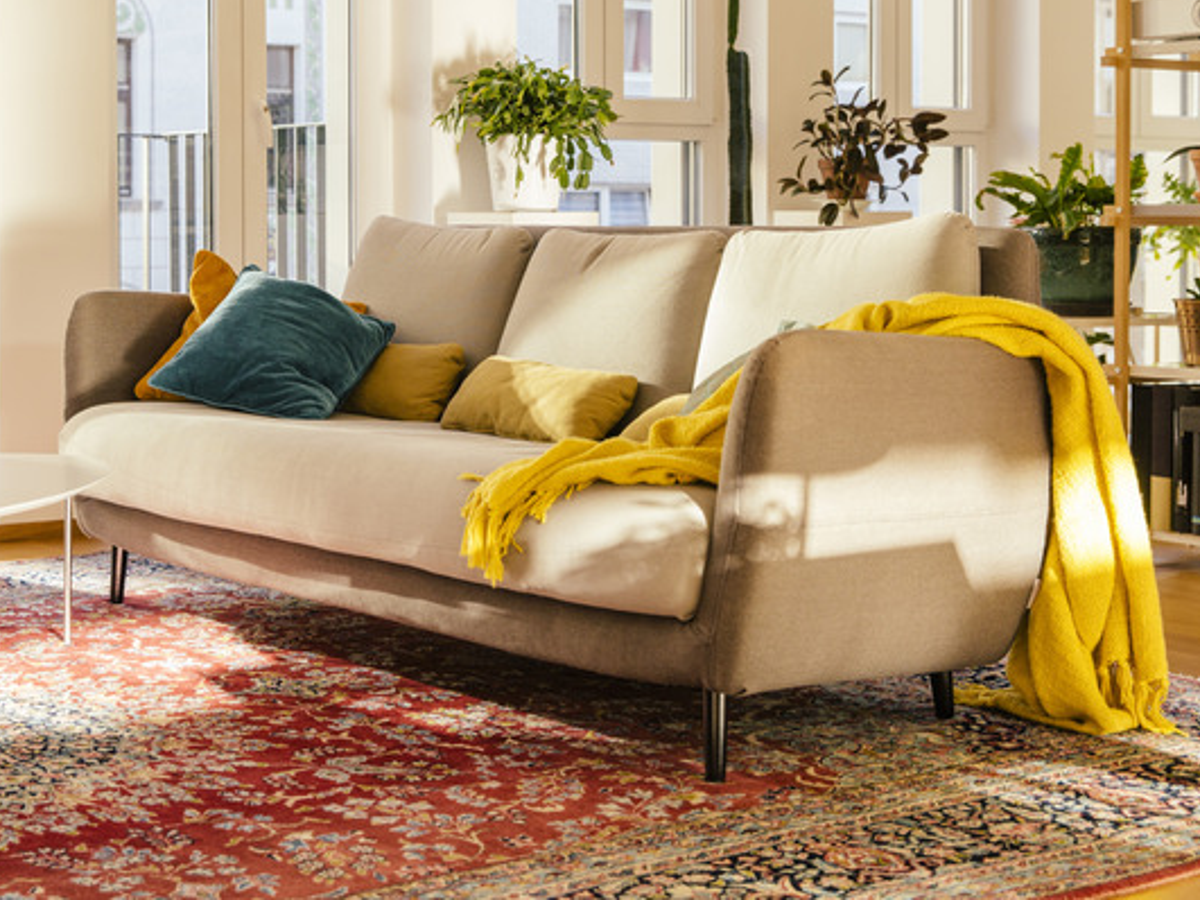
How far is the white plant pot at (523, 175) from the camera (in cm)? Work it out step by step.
Opposite edges: (489, 190), (563, 190)
Real size ≈ 22.7 cm
Apparent size = 563 − 489 = 74 px
Focal length ≈ 1860 px
Depth = focal length × real size / apparent size = 1860 × 22.7 / 74 = 570.6 cm
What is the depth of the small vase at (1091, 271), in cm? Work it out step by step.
Opposite edges: (1031, 236), (1141, 236)
Real size ≈ 30.7 cm
Apparent size = 1141 − 1031 = 110 px
Depth = focal length × real size / apparent size = 1860 × 30.7 / 110 = 519.1 cm
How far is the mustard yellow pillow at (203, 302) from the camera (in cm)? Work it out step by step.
Opposite edges: (221, 256), (155, 400)
Real size ≈ 37.4 cm
Apparent size = √((221 − 155)² + (400 − 256)²) = 158 px
Depth = focal length × real size / apparent size = 1860 × 37.4 / 158 = 440.3 cm
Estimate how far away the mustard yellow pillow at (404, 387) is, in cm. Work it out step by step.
Opposite edges: (344, 409), (461, 348)
Real size ≈ 29.0 cm
Apparent size = √((461 − 344)² + (409 − 348)²) = 132 px
Depth = focal length × real size / apparent size = 1860 × 29.0 / 132 = 408.6 cm
